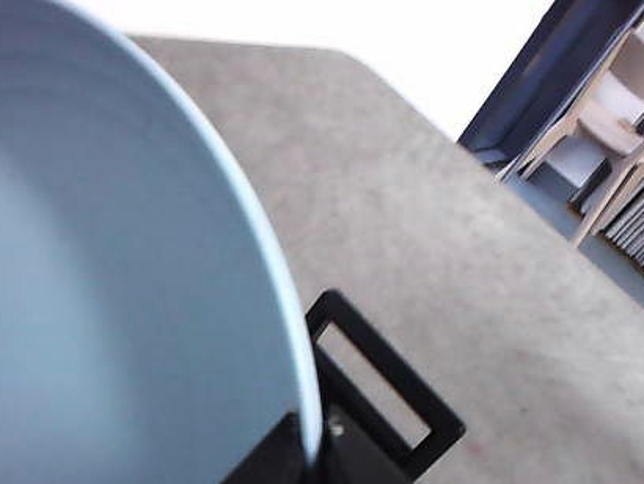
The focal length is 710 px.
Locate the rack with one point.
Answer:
[384, 406]

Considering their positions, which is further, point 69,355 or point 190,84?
point 190,84

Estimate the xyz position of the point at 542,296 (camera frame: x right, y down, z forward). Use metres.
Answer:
(0.239, 0.059, 0.774)

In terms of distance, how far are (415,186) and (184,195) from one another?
691mm

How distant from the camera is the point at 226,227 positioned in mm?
143

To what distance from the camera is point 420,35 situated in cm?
120.7

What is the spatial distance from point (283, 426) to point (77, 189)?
82mm

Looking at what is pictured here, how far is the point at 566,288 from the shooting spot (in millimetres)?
820

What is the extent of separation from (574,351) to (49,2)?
0.665 m

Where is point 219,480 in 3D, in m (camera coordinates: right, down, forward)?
(-0.022, 0.050, 0.147)

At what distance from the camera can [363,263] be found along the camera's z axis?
0.648m

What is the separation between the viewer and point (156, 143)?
0.153 metres

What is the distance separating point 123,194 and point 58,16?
0.126ft

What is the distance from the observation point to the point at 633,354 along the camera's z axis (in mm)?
780

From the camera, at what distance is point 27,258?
173 mm

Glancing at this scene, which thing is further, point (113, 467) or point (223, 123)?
point (223, 123)

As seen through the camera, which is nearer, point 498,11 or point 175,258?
point 175,258

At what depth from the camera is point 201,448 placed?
15.1 cm
